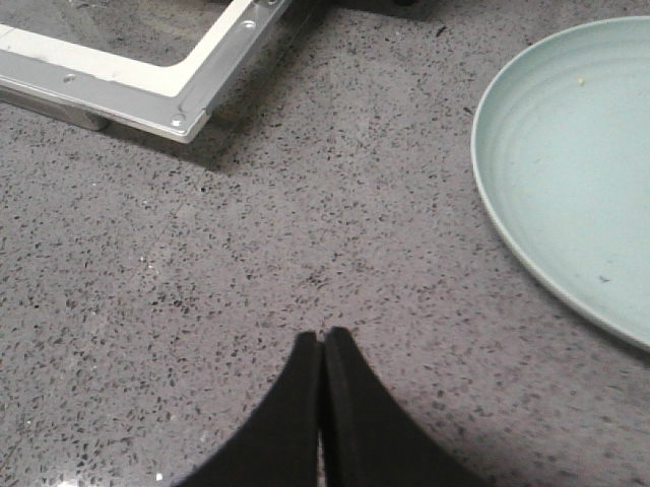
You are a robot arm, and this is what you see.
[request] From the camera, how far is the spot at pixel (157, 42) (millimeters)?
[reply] Maybe 341mm.
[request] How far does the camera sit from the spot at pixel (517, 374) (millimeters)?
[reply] 199mm from the camera.
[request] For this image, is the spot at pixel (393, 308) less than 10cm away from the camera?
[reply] no
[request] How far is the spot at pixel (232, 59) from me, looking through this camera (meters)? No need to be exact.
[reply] The depth is 0.27m.
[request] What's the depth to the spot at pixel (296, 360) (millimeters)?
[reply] Its depth is about 97mm.
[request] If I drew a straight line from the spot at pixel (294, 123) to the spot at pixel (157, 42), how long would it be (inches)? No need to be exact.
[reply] It's about 5in.
